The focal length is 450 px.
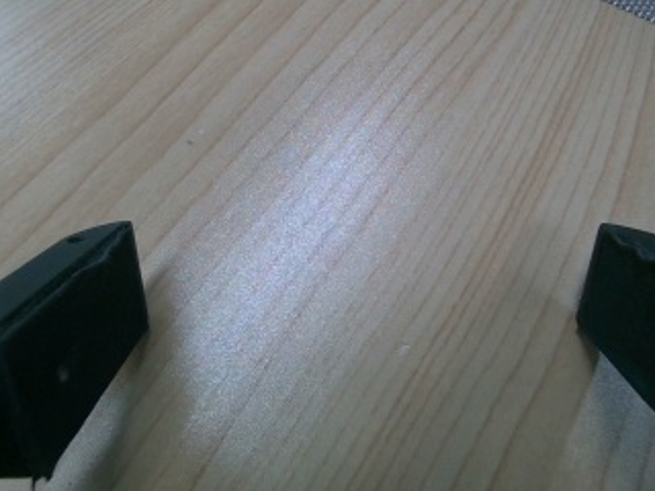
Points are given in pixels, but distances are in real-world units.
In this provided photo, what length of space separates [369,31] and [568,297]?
91 millimetres

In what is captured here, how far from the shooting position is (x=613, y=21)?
0.430ft

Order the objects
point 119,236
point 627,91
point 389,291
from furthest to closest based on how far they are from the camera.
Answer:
point 627,91
point 389,291
point 119,236

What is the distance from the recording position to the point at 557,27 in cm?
13.0

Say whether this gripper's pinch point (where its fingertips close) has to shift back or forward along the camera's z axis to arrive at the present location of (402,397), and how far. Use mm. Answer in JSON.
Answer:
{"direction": "back", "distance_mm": 17}

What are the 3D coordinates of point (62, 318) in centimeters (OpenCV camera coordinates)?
(-3.8, 1.0, 6.4)

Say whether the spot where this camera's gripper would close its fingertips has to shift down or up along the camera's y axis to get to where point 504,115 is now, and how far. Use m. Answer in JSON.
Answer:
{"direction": "up", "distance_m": 0.030}

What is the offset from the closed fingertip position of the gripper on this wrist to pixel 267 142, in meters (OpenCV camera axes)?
(-0.022, -0.022, 0.007)

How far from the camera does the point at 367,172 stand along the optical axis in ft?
0.36

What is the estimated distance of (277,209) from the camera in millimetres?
107

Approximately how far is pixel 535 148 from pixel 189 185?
88 mm

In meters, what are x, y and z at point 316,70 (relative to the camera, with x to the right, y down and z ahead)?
(-0.003, -0.049, 0.123)

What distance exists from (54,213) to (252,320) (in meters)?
0.06

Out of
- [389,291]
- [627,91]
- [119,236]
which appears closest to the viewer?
[119,236]

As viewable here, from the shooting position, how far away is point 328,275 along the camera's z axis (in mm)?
101

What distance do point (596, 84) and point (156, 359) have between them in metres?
0.13

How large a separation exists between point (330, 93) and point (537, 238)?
0.213ft

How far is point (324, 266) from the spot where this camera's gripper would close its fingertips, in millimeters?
13

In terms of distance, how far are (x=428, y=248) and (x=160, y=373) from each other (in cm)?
6.5

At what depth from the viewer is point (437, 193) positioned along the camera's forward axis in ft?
0.36

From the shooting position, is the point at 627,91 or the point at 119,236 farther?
the point at 627,91

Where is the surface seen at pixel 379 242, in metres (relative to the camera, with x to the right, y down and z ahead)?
(0.012, -0.001, 0.104)

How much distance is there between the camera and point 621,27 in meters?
0.13

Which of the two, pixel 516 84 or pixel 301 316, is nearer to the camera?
pixel 301 316

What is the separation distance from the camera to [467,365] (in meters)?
0.09

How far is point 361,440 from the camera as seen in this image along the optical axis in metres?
0.09
